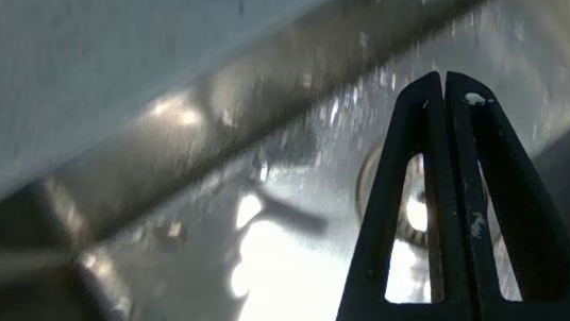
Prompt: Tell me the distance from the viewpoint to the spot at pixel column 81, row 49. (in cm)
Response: 34.6

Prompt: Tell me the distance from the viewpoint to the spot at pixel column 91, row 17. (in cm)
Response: 34.9

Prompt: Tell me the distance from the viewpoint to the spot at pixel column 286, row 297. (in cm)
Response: 55.3

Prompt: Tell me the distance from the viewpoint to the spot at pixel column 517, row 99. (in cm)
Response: 54.8

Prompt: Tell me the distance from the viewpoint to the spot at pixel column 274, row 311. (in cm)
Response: 55.3

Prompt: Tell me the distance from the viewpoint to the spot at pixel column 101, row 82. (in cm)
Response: 34.6

